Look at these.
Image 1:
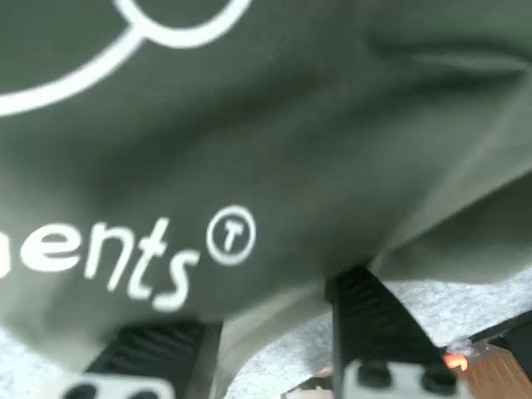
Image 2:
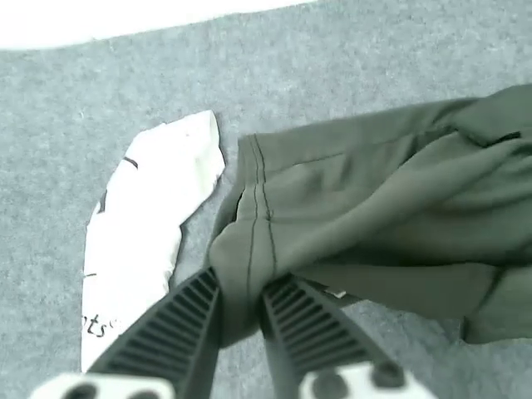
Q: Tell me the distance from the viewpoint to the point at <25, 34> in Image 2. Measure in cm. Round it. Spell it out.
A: forty-eight centimetres
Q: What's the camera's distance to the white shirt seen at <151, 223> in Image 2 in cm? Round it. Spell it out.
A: thirty-four centimetres
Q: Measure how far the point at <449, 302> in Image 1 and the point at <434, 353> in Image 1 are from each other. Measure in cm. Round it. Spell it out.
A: thirteen centimetres
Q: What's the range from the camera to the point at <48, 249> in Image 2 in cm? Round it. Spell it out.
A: thirty-eight centimetres
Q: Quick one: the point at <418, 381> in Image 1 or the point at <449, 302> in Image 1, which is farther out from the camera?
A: the point at <449, 302> in Image 1
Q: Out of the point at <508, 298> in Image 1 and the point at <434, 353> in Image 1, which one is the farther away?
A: the point at <508, 298> in Image 1
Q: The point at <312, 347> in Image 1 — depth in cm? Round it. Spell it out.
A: twenty-one centimetres
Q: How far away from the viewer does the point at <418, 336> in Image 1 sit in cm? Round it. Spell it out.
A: nine centimetres
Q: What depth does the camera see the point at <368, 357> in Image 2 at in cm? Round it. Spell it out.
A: eight centimetres
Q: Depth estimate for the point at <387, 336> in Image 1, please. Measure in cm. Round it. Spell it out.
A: nine centimetres
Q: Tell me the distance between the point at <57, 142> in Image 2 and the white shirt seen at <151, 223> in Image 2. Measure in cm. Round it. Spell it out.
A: seventeen centimetres
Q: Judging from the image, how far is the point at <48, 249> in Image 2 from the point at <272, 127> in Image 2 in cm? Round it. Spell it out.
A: twenty-six centimetres
